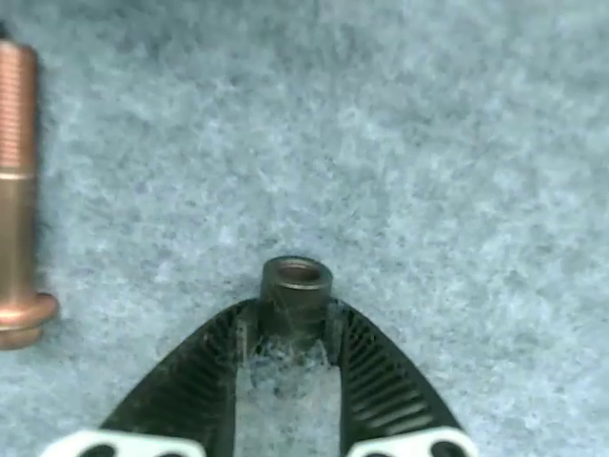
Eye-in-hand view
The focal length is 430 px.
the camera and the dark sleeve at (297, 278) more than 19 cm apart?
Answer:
No.
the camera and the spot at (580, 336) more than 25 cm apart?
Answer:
No.
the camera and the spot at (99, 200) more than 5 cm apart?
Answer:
Yes.
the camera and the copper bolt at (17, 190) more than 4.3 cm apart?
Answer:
Yes.
